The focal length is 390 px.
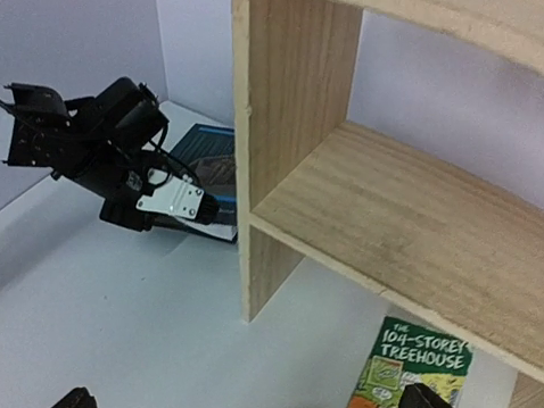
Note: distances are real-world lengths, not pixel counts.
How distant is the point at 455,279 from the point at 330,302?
0.249 metres

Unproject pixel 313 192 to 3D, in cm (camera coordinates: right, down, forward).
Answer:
(4.0, -1.1, 37.3)

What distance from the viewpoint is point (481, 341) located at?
268mm

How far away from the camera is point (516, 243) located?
337 mm

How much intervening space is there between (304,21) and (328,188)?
0.532ft

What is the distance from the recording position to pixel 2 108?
0.894 ft

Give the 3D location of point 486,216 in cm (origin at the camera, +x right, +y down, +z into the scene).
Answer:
(22.0, 1.2, 36.1)

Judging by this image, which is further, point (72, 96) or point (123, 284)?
point (72, 96)

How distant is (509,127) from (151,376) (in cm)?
59.9

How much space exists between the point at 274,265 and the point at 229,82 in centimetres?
44.2

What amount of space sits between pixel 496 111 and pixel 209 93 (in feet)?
1.872

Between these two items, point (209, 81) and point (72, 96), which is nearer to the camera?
point (72, 96)

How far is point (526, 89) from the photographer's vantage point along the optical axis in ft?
1.480

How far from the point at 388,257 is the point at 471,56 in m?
0.348

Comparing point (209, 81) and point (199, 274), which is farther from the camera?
point (209, 81)

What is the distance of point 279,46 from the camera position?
0.269 metres

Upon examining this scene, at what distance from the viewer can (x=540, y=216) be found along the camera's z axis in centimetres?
36.6

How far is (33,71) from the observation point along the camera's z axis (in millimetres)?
576

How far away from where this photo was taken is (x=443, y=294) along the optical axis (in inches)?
11.63

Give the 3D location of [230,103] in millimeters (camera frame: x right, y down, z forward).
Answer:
(-86, -211, 805)

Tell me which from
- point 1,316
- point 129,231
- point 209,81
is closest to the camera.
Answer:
point 1,316

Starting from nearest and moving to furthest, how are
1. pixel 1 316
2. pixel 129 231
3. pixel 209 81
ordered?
pixel 1 316 → pixel 129 231 → pixel 209 81

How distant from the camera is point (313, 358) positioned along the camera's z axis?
0.471 m
